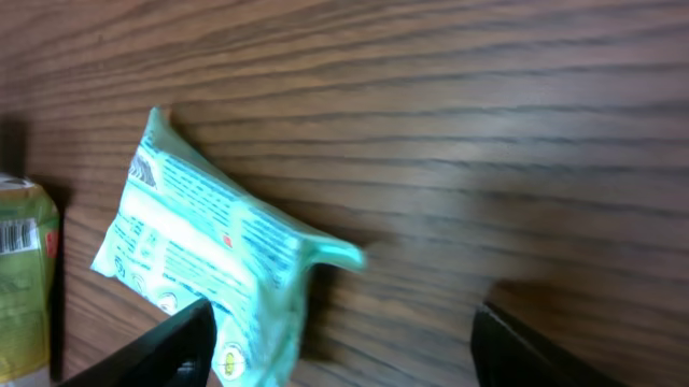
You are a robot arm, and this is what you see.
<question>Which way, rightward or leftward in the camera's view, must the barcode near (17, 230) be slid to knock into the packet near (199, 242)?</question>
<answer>rightward</answer>
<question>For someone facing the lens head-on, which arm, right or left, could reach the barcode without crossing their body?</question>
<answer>right</answer>
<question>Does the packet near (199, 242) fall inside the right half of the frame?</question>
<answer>no</answer>
